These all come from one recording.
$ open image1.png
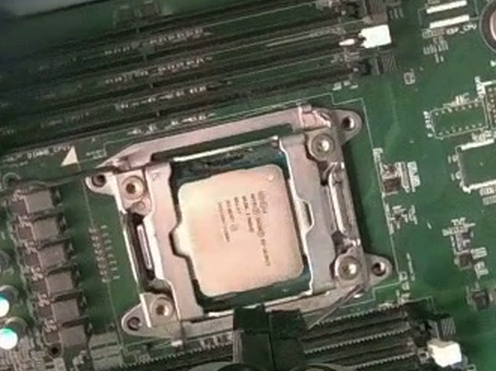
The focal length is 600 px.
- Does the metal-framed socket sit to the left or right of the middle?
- right
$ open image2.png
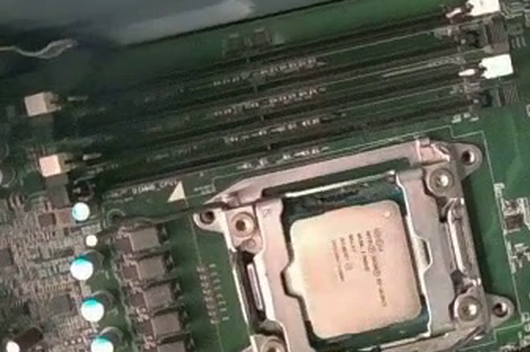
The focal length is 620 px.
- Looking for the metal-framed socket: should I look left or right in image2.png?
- right
